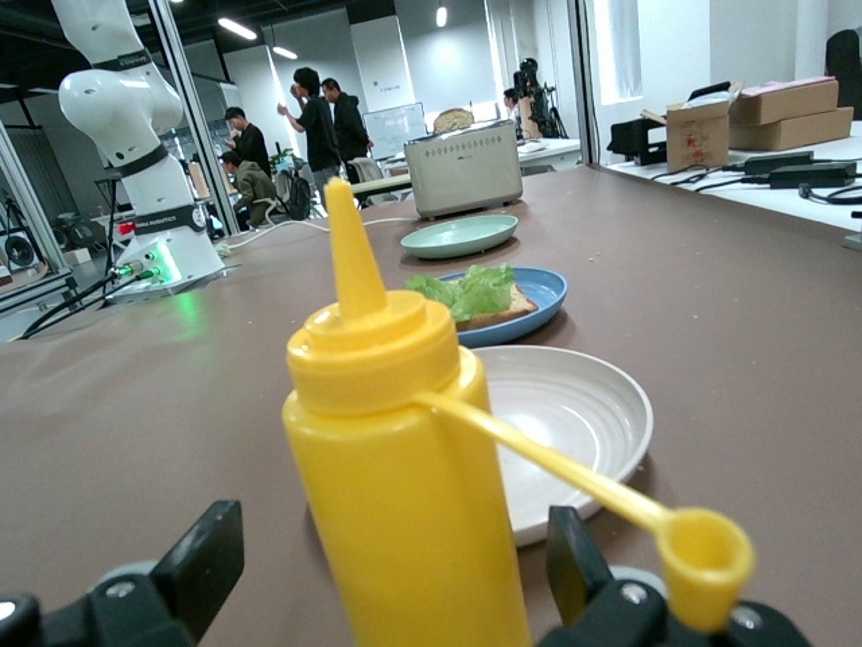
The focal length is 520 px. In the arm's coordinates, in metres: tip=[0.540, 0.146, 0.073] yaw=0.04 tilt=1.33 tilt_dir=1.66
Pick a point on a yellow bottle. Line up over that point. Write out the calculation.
Yellow bottle: at (402, 484)
Where the gripper would land: below the image
Offset right in the image ≈ 0.014 m
Offset up in the image ≈ -0.047 m (measured in the arm's xy plane; from this camera angle, the point appears above the landing spot)
Image right, in the arm's axes = (cos(yaw), sin(yaw)) = (cos(0.04), sin(0.04)) = (0.999, 0.040)
Image up, in the arm's axes = (-sin(yaw), cos(yaw)) = (-0.040, 0.999)
Move = offset right * image right + offset up * image up = 0.014 * (0.999, 0.040) + (-0.047) * (-0.040, 0.999) = (0.016, -0.046) m
Target = tip + move = (0.540, 0.146) + (0.016, -0.046) = (0.556, 0.100) m
Distance to move = sqrt(0.016^2 + (-0.046)^2) = 0.049 m
Lined up before the move (within 0.02 m)? 0.049 >= 0.02, so no
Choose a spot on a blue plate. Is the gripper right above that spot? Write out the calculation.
Blue plate: at (543, 286)
Where the gripper would land: below the image
Offset right in the image ≈ 0.121 m
Offset up in the image ≈ 0.399 m
Image right, in the arm's axes = (cos(yaw), sin(yaw)) = (cos(0.04), sin(0.04)) = (0.999, 0.040)
Image up, in the arm's axes = (-sin(yaw), cos(yaw)) = (-0.040, 0.999)
Move = offset right * image right + offset up * image up = 0.121 * (0.999, 0.040) + 0.399 * (-0.040, 0.999) = (0.105, 0.403) m
Target = tip + move = (0.540, 0.146) + (0.105, 0.403) = (0.645, 0.549) m
Distance to move = sqrt(0.105^2 + 0.403^2) = 0.416 m
Lined up (within 0.02 m)? 0.416 >= 0.02, so no
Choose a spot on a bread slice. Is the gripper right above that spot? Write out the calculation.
Bread slice: at (521, 306)
Where the gripper would land: below the image
Offset right in the image ≈ 0.087 m
Offset up in the image ≈ 0.331 m
Image right, in the arm's axes = (cos(yaw), sin(yaw)) = (cos(0.04), sin(0.04)) = (0.999, 0.040)
Image up, in the arm's axes = (-sin(yaw), cos(yaw)) = (-0.040, 0.999)
Move = offset right * image right + offset up * image up = 0.087 * (0.999, 0.040) + 0.331 * (-0.040, 0.999) = (0.074, 0.334) m
Target = tip + move = (0.540, 0.146) + (0.074, 0.334) = (0.614, 0.480) m
Distance to move = sqrt(0.074^2 + 0.334^2) = 0.342 m
Lined up (within 0.02 m)? 0.342 >= 0.02, so no
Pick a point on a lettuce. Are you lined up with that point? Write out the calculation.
Lettuce: at (482, 290)
Where the gripper would land: below the image
Offset right in the image ≈ 0.055 m
Offset up in the image ≈ 0.345 m
Image right, in the arm's axes = (cos(yaw), sin(yaw)) = (cos(0.04), sin(0.04)) = (0.999, 0.040)
Image up, in the arm's axes = (-sin(yaw), cos(yaw)) = (-0.040, 0.999)
Move = offset right * image right + offset up * image up = 0.055 * (0.999, 0.040) + 0.345 * (-0.040, 0.999) = (0.041, 0.347) m
Target = tip + move = (0.540, 0.146) + (0.041, 0.347) = (0.581, 0.493) m
Distance to move = sqrt(0.041^2 + 0.347^2) = 0.349 m
Lined up (within 0.02 m)? 0.349 >= 0.02, so no
